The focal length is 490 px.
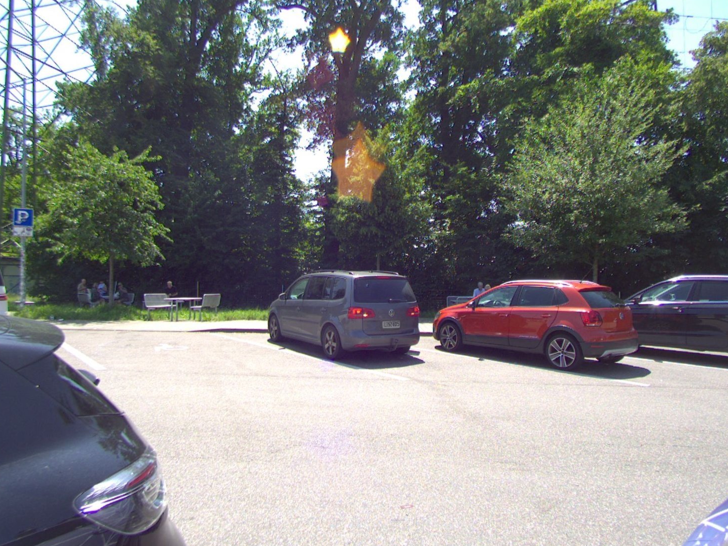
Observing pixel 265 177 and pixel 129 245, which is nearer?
pixel 129 245

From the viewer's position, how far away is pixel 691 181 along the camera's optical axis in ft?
70.2

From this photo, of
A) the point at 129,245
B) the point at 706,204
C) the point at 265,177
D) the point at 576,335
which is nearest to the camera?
the point at 576,335

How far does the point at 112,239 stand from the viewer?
16.9 meters

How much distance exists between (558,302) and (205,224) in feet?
71.2

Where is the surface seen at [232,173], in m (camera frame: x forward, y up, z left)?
(29.96, 5.90, 8.13)

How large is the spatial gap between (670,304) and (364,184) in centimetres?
1153

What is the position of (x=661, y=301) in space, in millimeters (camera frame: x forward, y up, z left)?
(10221, -534, -5784)

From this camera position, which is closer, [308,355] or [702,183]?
[308,355]

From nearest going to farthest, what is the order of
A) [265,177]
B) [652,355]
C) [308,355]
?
[308,355]
[652,355]
[265,177]

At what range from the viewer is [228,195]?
32.2 m

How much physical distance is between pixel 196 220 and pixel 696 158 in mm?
24081

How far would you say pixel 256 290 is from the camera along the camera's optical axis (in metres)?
29.7

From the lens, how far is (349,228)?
61.7 feet

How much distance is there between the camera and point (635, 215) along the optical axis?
16.7 meters

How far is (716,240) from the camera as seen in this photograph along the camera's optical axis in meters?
21.2

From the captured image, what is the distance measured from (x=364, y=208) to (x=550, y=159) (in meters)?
6.78

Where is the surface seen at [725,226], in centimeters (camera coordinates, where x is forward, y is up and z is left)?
(2038, 174, -1389)

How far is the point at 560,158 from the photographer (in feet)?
61.8

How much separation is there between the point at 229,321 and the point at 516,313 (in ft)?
29.0

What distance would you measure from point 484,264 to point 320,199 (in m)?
9.07

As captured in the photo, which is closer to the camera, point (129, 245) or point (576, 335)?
point (576, 335)

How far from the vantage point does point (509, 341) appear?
9389 mm
